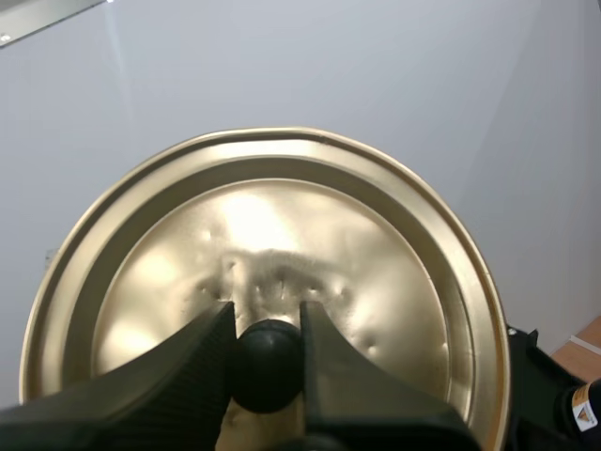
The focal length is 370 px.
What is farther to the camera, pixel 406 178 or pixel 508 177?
pixel 508 177

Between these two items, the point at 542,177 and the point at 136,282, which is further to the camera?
the point at 542,177

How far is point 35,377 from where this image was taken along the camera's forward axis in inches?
5.04

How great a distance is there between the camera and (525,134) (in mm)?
551

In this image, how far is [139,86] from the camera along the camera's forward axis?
0.39 metres

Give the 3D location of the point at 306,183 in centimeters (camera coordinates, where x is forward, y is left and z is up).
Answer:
(15.1, 0.0, 1.7)

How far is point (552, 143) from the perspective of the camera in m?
0.57

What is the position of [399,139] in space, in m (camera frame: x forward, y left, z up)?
(0.487, -0.123, 0.114)

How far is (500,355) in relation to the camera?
0.424ft

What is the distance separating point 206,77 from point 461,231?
1.178 ft

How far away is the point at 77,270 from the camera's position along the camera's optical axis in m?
0.14

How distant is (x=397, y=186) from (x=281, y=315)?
2.63 inches

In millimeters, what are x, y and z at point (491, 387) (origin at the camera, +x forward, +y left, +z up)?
(128, -65, -58)

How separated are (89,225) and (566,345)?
0.79 metres

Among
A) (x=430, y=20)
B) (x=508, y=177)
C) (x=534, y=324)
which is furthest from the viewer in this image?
(x=534, y=324)

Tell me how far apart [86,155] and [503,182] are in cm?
56.1

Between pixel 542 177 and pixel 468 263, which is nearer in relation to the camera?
pixel 468 263

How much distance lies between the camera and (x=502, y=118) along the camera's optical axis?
0.53 meters

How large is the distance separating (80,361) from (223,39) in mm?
369

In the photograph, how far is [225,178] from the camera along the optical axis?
0.15 m

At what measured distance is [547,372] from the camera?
29.9 centimetres

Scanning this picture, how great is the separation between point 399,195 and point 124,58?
1.201ft

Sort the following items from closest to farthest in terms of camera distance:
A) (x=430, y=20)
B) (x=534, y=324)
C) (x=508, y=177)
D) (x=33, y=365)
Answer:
(x=33, y=365) → (x=430, y=20) → (x=508, y=177) → (x=534, y=324)
